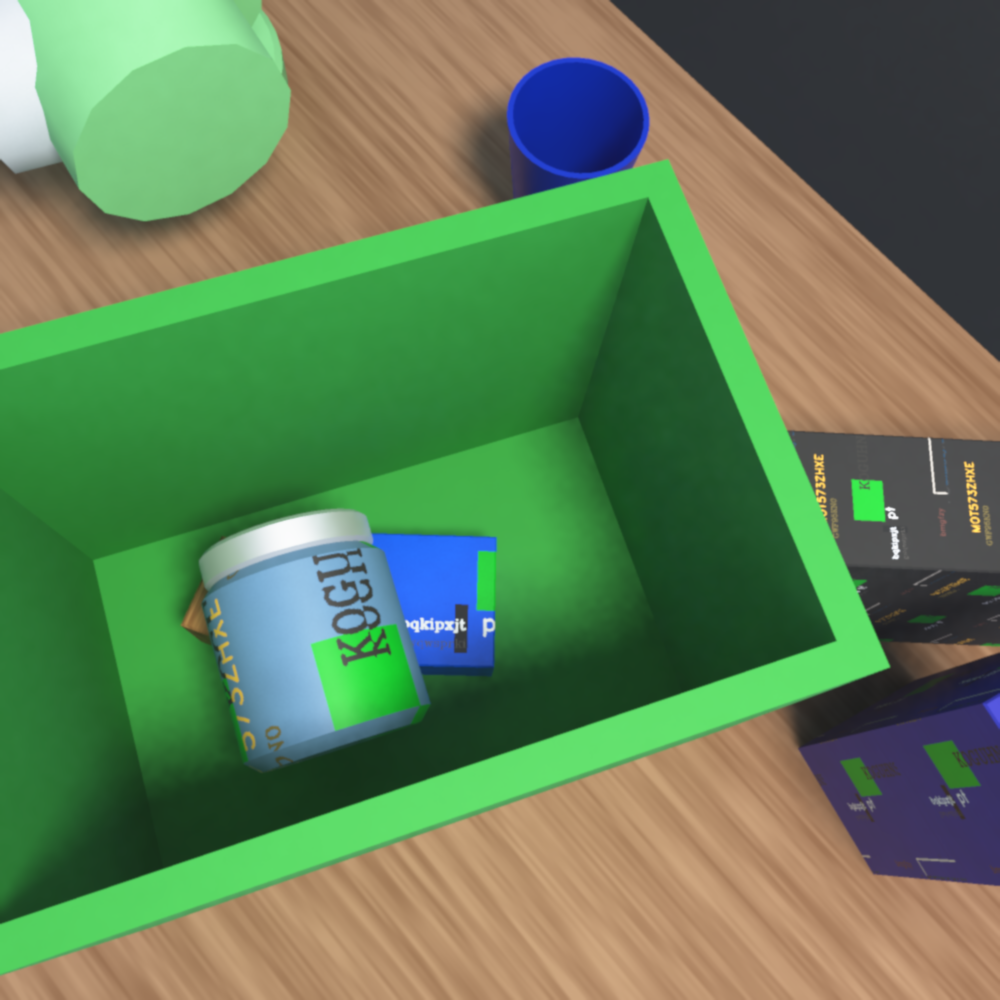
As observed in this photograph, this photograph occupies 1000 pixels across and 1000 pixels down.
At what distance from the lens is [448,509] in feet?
1.894

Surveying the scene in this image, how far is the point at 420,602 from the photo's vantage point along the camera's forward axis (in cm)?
52.9

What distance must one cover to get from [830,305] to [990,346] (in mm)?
436

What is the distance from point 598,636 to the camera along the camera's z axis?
1.838 feet

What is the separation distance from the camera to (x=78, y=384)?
15.12 inches

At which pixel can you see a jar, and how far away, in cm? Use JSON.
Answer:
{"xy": [309, 638], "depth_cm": 42.6}

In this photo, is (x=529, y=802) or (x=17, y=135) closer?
(x=17, y=135)

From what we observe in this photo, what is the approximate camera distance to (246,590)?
1.417 feet

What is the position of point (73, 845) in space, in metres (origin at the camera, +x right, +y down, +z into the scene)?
(-0.162, 0.131, 0.401)

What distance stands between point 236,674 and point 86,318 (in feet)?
0.508

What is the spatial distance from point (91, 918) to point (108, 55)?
341mm

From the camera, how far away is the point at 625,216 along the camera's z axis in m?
0.399

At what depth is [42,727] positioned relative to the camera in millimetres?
406

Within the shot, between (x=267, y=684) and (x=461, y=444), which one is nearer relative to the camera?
(x=267, y=684)

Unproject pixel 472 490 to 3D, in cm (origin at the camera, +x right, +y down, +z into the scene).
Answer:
(-1.5, -0.5, 58.1)

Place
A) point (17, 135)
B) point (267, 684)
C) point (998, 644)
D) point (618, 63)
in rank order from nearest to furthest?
point (267, 684) → point (17, 135) → point (998, 644) → point (618, 63)

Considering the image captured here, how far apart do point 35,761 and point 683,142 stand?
1.664ft

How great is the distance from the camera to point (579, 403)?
577 mm
